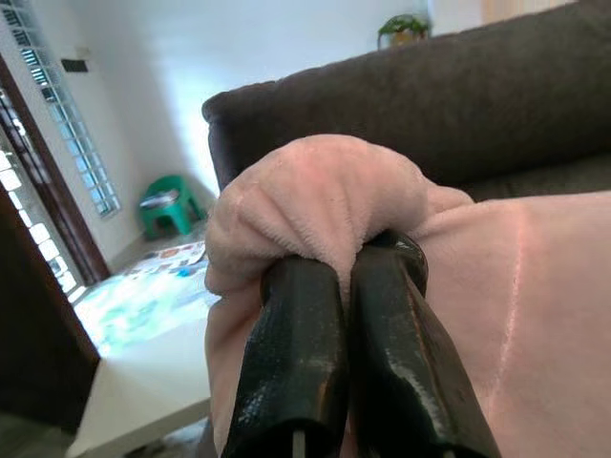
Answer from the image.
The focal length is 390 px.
Question: What's the depth to the spot at pixel (336, 149)?
Answer: About 9.1 cm.

Question: How much extra distance from the camera does the spot at pixel (221, 176) have compared with the spot at pixel (421, 177)?
Answer: by 49.9 cm

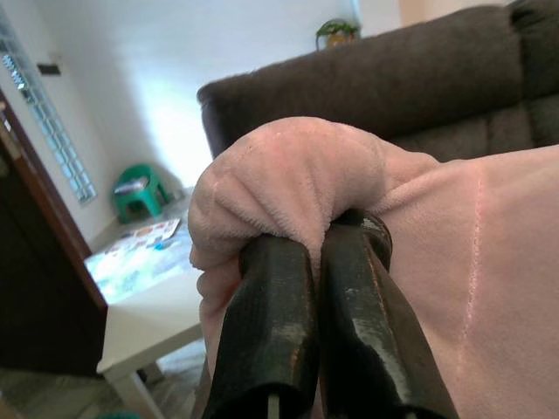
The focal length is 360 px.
Question: What's the depth to the spot at pixel (350, 219)?
Answer: About 9.2 cm.

Question: How much extra distance from the camera does the spot at pixel (333, 59) have compared with the spot at pixel (344, 297)?
Answer: by 66.1 cm

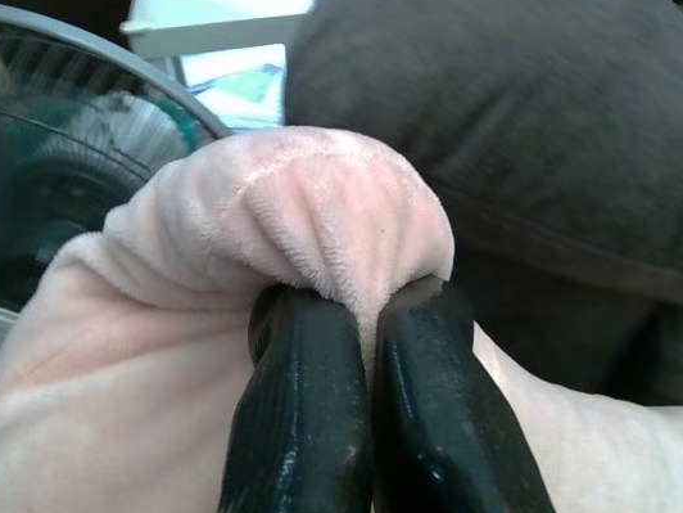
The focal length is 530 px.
Question: What's the depth to the spot at pixel (623, 244)?
Answer: About 22.8 cm.

Question: How much extra distance from the camera does the spot at pixel (125, 280) have compared with the spot at pixel (361, 255)?
Answer: by 3.6 cm

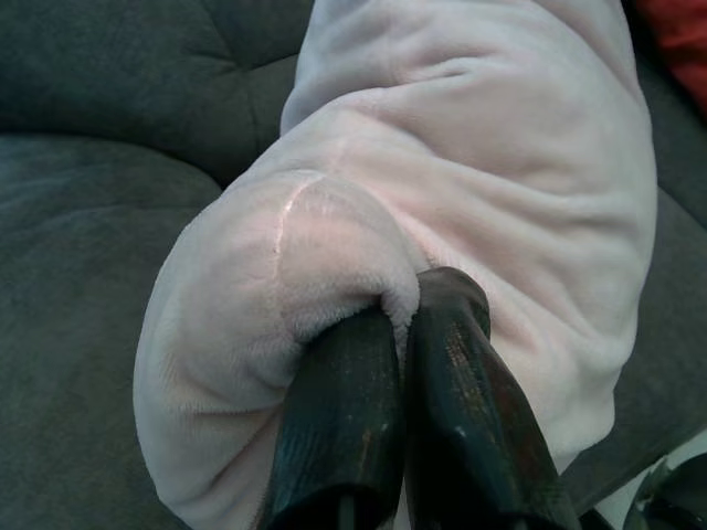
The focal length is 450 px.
Question: What's the depth to the spot at pixel (577, 343)?
Answer: About 12.4 cm.

Question: How much extra distance from the camera does the spot at pixel (592, 56) have compared with the spot at pixel (200, 414)?
Answer: by 7.7 cm

